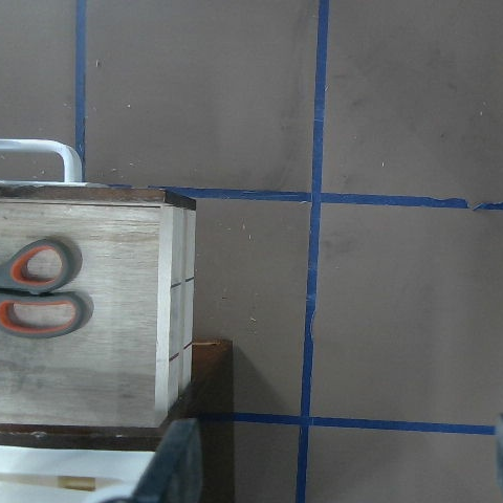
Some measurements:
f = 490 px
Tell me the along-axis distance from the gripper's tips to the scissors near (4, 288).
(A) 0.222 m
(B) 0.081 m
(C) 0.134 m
A
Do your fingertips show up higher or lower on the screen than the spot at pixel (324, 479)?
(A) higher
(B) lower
A
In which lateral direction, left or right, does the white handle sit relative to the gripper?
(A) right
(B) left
B
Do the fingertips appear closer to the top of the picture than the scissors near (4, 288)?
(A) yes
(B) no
B
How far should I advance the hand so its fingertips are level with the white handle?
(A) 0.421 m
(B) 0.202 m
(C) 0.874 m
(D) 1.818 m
B
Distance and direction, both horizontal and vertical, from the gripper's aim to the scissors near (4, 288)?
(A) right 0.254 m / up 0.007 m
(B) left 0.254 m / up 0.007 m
B
